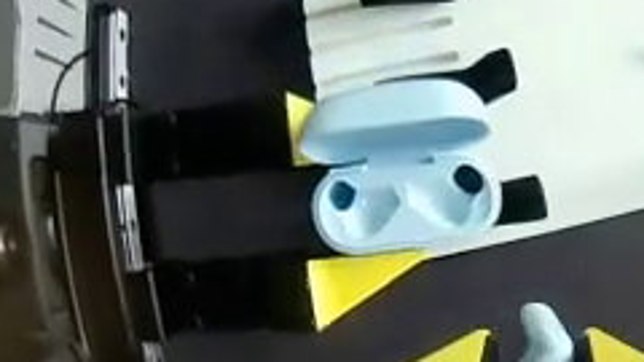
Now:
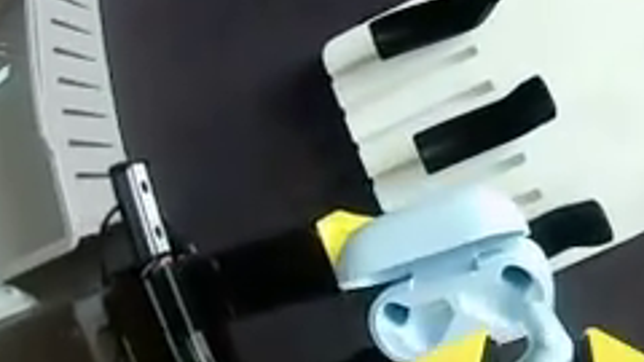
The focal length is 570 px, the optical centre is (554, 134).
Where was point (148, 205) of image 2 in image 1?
[120, 53]
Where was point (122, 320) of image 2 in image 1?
[60, 154]
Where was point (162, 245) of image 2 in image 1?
[122, 93]
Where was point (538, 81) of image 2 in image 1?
[505, 53]
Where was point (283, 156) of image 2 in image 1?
[239, 84]
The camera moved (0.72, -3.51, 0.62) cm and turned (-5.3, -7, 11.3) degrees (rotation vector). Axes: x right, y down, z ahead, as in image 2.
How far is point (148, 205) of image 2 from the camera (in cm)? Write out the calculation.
Match in image 1: (120, 53)
Lens distortion: too large to triangulate
Depth: about 14.4 cm
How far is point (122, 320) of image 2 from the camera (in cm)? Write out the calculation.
Match in image 1: (60, 154)
Lens distortion: too large to triangulate
Depth: about 12.9 cm
